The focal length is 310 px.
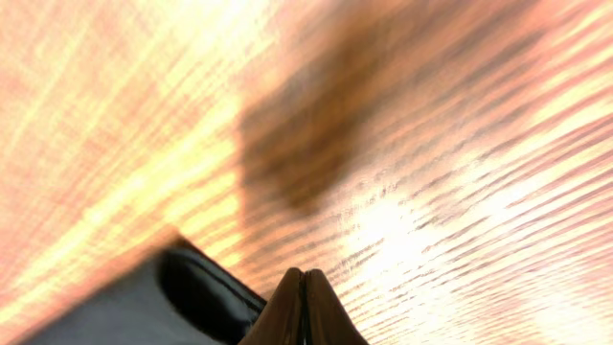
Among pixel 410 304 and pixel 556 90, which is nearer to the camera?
pixel 556 90

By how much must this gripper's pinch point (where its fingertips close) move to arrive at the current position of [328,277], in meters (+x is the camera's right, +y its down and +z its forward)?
(0.009, 0.005, 0.023)

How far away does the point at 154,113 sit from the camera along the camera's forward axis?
9.8 cm

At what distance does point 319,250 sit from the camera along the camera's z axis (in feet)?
0.370

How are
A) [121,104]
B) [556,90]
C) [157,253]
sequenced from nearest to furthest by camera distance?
1. [556,90]
2. [121,104]
3. [157,253]

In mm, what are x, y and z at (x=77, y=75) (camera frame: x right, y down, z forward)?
(-71, -30, 97)

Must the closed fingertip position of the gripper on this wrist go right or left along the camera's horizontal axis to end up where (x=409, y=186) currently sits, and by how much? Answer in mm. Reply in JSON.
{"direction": "right", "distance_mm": 33}

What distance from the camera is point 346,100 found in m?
0.088

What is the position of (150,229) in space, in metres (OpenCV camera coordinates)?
(-0.060, 0.023, 0.121)

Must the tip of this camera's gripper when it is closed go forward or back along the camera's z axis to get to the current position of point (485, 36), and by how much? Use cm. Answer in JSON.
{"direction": "back", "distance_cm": 1.9}

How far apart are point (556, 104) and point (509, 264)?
2.13 inches

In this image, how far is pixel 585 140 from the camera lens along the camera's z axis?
3.26 inches

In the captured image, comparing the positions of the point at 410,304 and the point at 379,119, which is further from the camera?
the point at 410,304

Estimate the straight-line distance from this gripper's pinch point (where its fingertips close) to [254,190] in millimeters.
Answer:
35

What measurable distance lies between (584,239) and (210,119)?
0.400ft

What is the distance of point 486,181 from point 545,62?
0.034 metres

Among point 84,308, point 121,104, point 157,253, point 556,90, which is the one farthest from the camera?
point 84,308

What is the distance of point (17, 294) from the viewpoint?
15.4 cm

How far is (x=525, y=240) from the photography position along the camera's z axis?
0.099 metres

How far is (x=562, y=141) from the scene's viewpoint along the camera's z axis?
8.4 cm

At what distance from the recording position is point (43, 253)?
0.450 ft

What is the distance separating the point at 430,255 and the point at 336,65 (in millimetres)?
71

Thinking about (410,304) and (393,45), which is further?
(410,304)

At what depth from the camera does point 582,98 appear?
0.257 ft

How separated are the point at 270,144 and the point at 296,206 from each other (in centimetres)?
2.4

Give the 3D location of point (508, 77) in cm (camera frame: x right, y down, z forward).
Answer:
(5.2, -2.4, 7.9)
